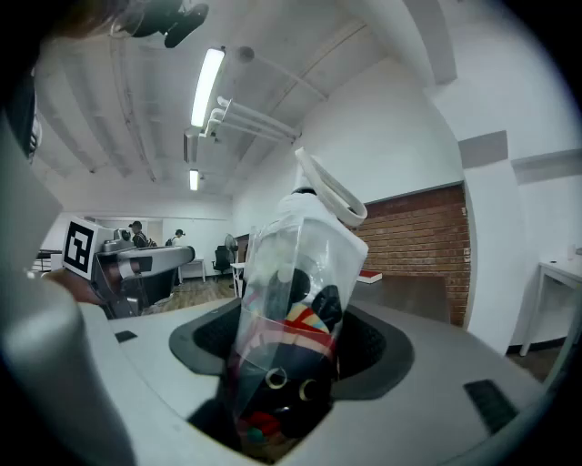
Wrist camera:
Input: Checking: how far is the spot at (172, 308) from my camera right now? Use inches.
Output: 76.4
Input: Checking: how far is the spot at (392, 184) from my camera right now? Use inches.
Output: 39.3
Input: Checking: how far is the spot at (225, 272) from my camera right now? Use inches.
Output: 182.8
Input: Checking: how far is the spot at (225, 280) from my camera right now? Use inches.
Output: 164.0
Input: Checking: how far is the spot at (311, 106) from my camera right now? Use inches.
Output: 66.0
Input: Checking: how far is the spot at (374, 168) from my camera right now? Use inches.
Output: 44.1
